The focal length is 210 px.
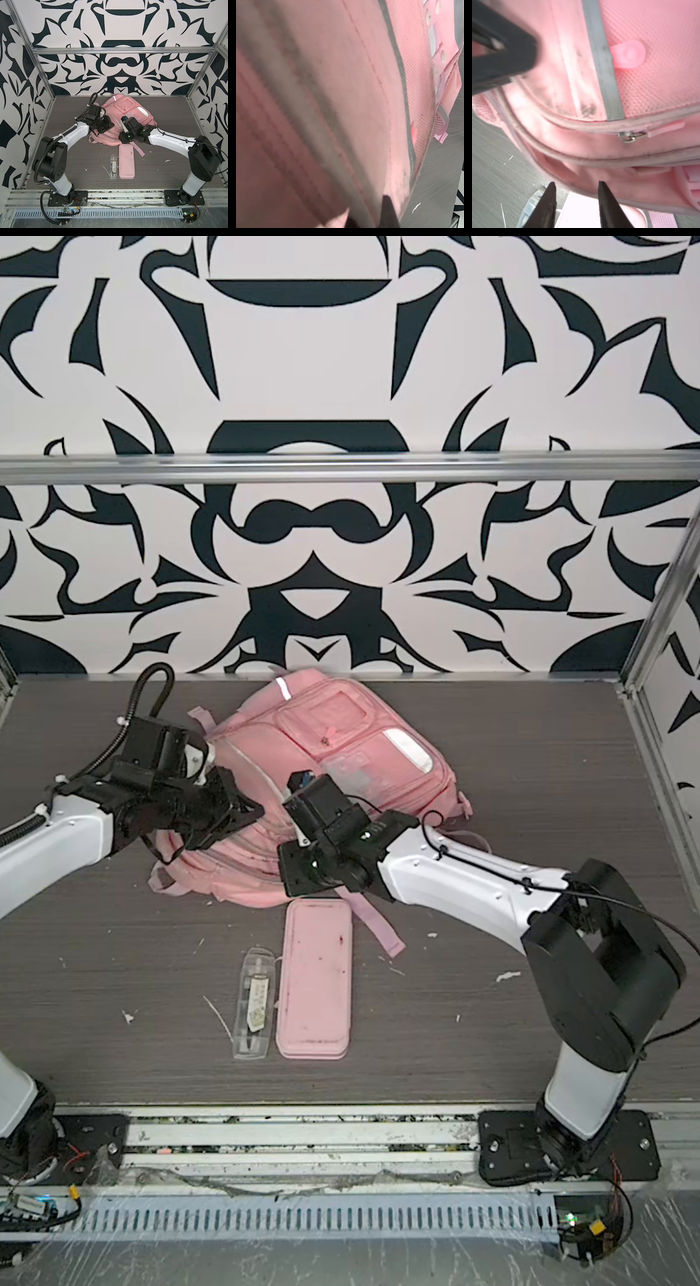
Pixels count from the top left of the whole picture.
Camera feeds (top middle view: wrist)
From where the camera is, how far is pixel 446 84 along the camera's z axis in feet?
1.09

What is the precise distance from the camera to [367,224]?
0.266 feet

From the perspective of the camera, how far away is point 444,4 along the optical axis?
0.783 feet

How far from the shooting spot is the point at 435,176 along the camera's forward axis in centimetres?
49.4

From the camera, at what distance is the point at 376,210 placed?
86 mm

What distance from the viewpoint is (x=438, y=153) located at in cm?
48.6

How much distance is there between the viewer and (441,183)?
0.54m
